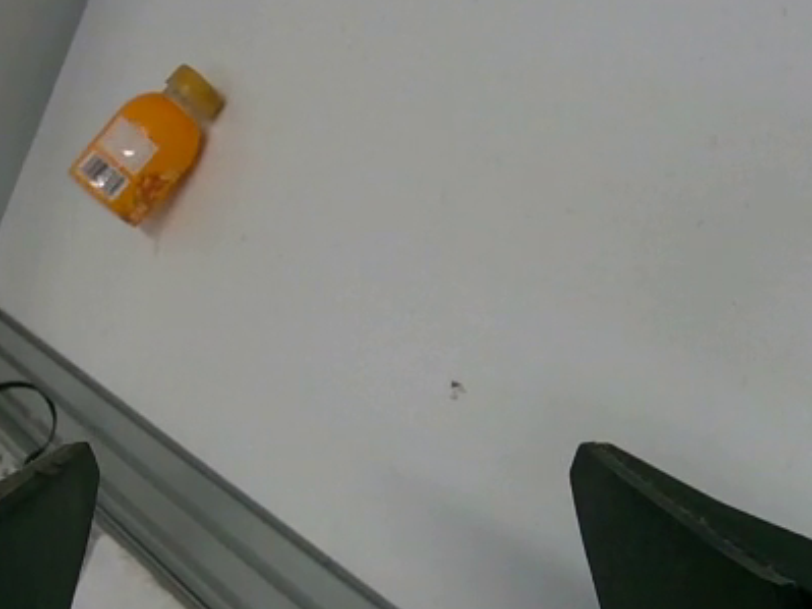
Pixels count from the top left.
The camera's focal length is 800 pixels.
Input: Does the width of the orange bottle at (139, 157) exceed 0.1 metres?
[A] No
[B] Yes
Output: [A]
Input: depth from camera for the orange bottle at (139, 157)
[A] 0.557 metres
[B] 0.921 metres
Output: [A]
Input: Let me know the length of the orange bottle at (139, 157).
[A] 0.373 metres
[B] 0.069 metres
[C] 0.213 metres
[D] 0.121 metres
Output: [D]
